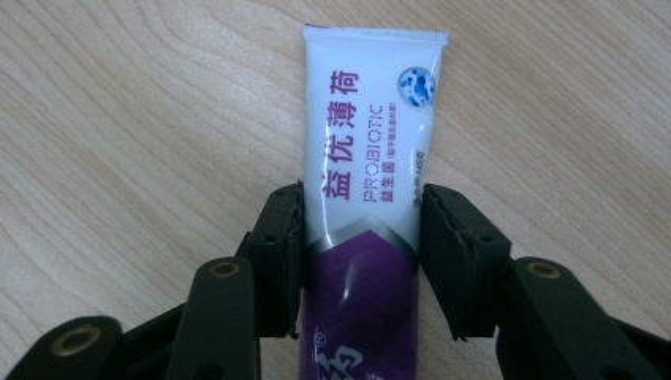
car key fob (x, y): not visible
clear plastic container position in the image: no clear plastic container in view
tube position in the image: x=367, y=159
